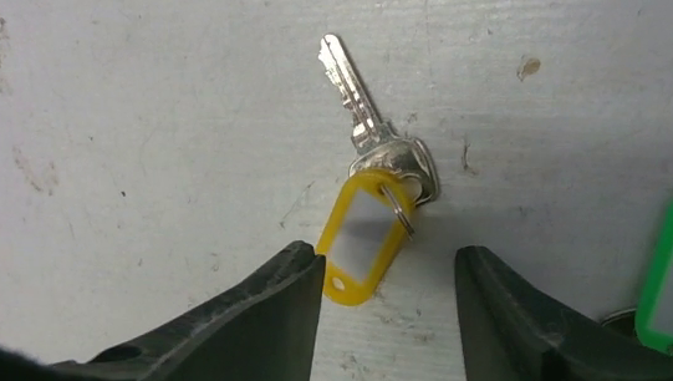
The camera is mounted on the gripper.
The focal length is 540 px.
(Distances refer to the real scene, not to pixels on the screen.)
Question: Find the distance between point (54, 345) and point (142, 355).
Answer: 22.0 cm

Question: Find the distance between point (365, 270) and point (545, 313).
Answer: 8.3 cm

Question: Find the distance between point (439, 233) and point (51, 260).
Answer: 17.6 cm

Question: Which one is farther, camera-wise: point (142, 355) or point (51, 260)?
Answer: Point (51, 260)

